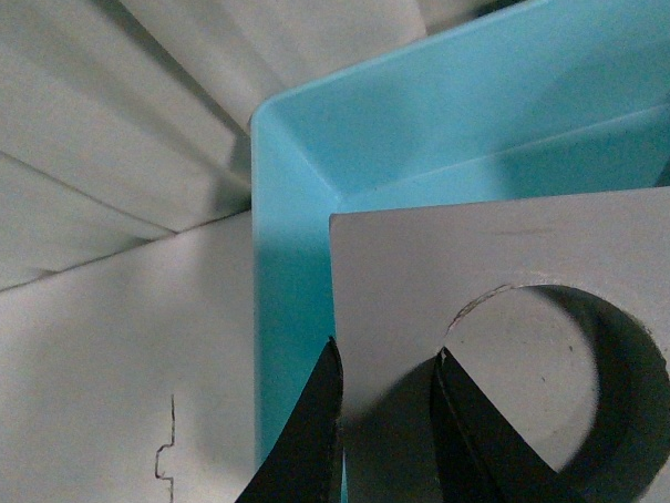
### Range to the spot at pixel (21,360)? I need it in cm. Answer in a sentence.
In camera coordinates, the spot at pixel (21,360) has a depth of 38.2 centimeters.

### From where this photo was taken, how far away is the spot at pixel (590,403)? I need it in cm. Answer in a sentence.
The camera is separated from the spot at pixel (590,403) by 10.0 centimeters.

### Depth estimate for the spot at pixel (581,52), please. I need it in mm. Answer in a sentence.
From where the picture was taken, the spot at pixel (581,52) is about 216 millimeters away.

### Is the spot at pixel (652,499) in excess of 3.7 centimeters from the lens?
Yes.

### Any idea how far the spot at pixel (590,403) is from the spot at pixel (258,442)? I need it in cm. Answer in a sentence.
The estimated distance from the spot at pixel (258,442) to the spot at pixel (590,403) is 11.4 centimeters.

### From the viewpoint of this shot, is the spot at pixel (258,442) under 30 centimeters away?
Yes.

